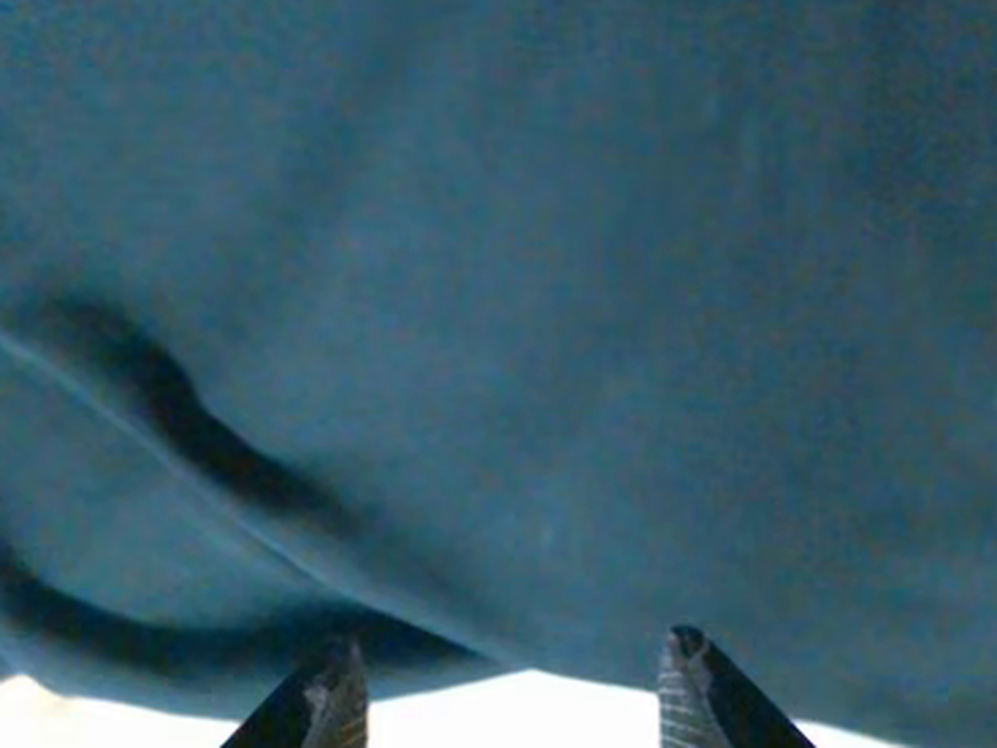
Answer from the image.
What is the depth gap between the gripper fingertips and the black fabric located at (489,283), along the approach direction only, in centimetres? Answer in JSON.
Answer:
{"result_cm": 16.1}
